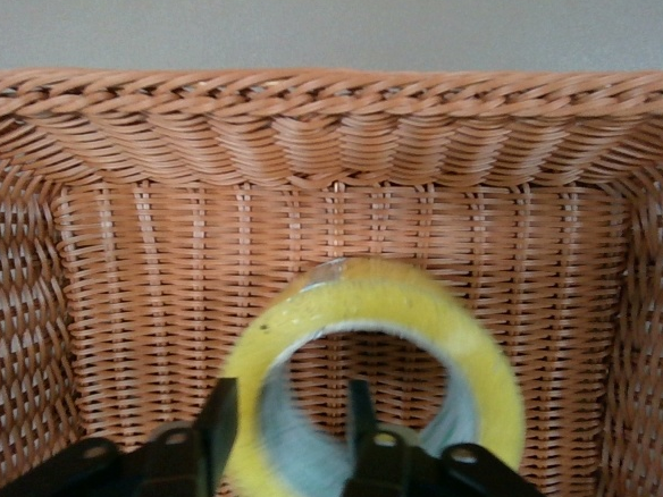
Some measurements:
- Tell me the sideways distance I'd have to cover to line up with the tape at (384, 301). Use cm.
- right by 3.3 centimeters
